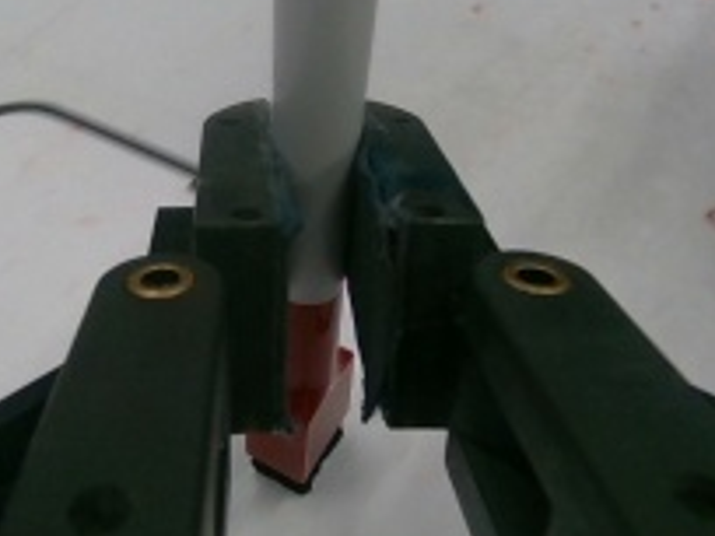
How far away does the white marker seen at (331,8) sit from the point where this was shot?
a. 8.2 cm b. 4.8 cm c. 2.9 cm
a. 8.2 cm
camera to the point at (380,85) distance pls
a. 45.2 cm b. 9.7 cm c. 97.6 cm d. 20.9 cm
d. 20.9 cm
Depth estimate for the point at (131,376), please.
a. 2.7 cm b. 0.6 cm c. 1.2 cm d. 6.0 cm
d. 6.0 cm
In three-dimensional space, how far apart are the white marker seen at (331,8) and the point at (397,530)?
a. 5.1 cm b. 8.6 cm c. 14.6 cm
b. 8.6 cm
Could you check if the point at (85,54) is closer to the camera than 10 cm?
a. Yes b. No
b. No
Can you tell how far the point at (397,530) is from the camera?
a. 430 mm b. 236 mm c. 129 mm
c. 129 mm
